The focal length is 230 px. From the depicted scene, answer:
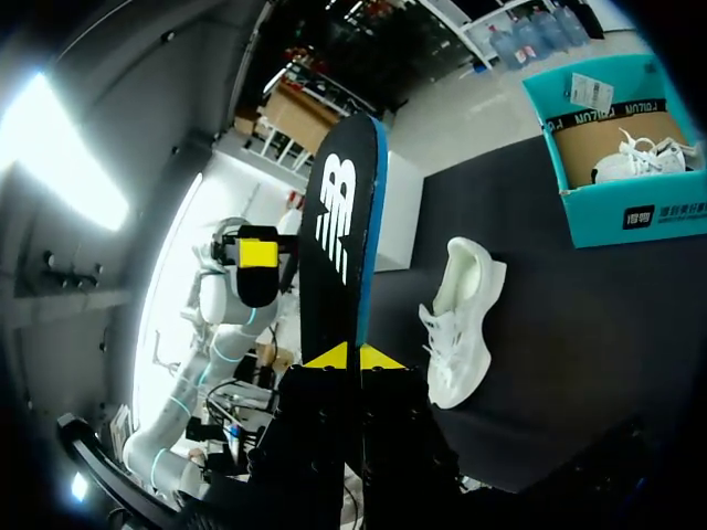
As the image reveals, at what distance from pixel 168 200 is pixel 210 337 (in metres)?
3.846

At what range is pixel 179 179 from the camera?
3.648m

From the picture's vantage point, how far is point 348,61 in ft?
11.832

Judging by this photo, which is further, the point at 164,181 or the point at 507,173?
the point at 164,181

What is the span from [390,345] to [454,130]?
2084 millimetres

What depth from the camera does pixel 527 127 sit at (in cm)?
111.9

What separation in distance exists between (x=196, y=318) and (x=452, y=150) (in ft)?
7.689

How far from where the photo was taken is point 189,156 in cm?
372.7

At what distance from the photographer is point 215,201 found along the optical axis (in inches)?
162.90

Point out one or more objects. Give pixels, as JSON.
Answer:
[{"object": "insole", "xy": [337, 244]}, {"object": "shoebox", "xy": [635, 211]}]

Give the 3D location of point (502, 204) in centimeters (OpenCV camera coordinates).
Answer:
(31.4, -11.7, 41.5)

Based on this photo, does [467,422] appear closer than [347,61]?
Yes

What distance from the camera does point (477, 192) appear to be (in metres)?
0.483

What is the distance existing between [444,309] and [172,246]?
498.6 cm

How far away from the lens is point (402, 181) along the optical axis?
608 millimetres

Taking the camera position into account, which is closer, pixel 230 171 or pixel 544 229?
pixel 544 229

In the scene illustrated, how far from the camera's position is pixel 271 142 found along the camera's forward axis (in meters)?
4.434

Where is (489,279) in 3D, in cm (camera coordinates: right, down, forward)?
(22.7, 3.4, 34.3)
